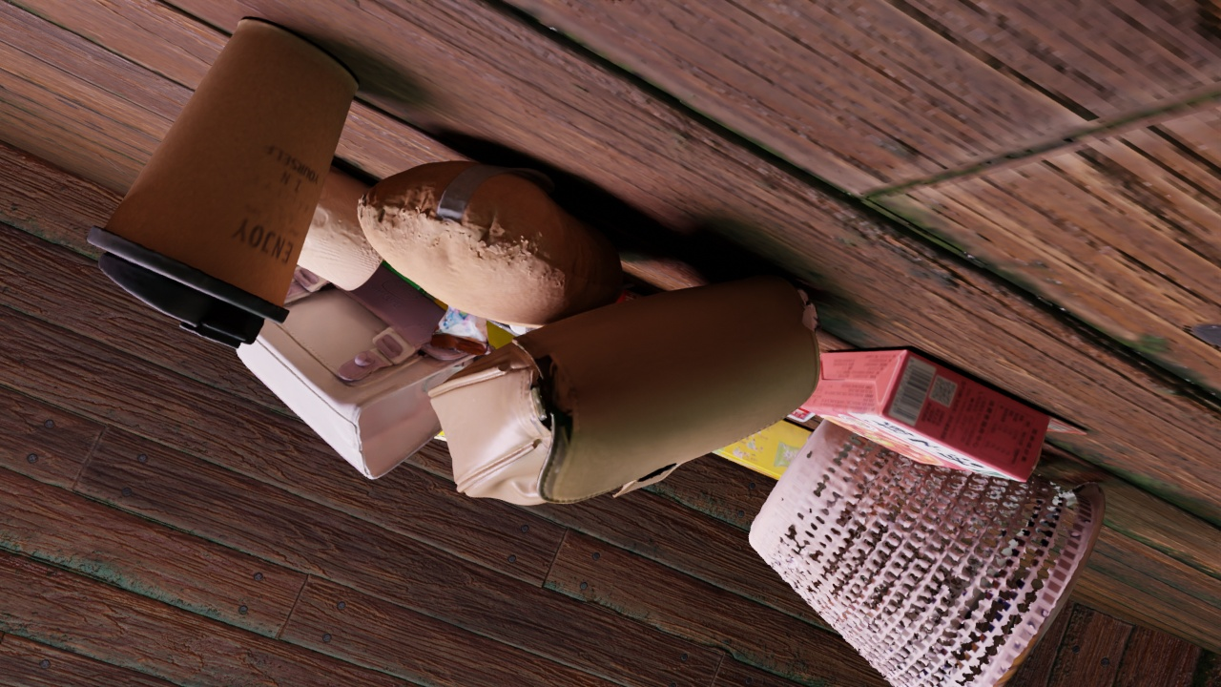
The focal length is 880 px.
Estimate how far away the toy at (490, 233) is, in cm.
54.1
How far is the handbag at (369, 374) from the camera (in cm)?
74.1
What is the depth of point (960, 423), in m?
0.53
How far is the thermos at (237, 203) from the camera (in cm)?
42.2
